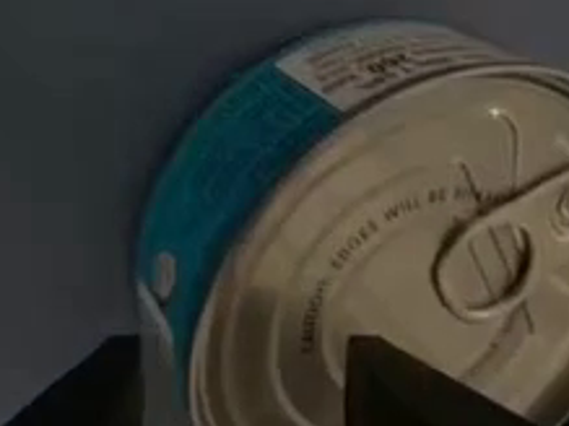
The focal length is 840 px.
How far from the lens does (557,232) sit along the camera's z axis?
13.6cm

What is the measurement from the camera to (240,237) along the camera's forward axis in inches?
4.42

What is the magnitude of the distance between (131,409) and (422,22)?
3.42 inches

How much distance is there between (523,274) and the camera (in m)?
0.14

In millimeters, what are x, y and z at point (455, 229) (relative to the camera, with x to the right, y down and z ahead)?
(24, 2, 127)

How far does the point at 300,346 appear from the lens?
124mm

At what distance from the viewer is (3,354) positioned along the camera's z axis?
138 millimetres

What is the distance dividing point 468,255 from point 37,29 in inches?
2.80

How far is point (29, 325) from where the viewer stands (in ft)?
0.45

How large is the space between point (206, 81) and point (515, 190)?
0.160 feet

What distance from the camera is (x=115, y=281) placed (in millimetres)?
141

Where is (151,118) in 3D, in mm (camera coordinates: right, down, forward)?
(-21, -15, 131)

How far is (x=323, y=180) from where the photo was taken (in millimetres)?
113

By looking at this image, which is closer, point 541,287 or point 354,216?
point 354,216

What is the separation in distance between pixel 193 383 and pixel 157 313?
18 mm

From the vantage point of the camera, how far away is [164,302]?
126mm

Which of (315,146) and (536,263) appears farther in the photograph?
(536,263)

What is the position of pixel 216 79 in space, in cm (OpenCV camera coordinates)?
(-1.1, -2.1, 13.3)

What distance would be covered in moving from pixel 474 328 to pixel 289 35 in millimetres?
55

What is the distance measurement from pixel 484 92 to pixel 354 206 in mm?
24
